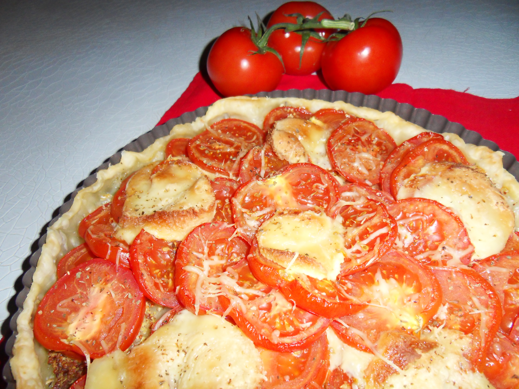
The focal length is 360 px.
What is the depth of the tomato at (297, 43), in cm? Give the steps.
Edge pixels: (301, 1), (301, 75)
Real size ≈ 6.9 cm
Size in the image = 75 - 1 = 74 px
Depth = focal length · real size / size in the image = 360 · 6.9 / 74 = 33.6 cm
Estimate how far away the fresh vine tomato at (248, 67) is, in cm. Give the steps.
Edge pixels: (206, 66), (283, 66)
Real size ≈ 6.6 cm
Size in the image = 283 - 206 = 77 px
Depth = focal length · real size / size in the image = 360 · 6.6 / 77 = 30.9 cm
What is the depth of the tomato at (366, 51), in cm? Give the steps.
Edge pixels: (321, 56), (402, 55)
Real size ≈ 6.7 cm
Size in the image = √((402 - 321)² + (56 - 55)²) = 81 px
Depth = focal length · real size / size in the image = 360 · 6.7 / 81 = 29.8 cm
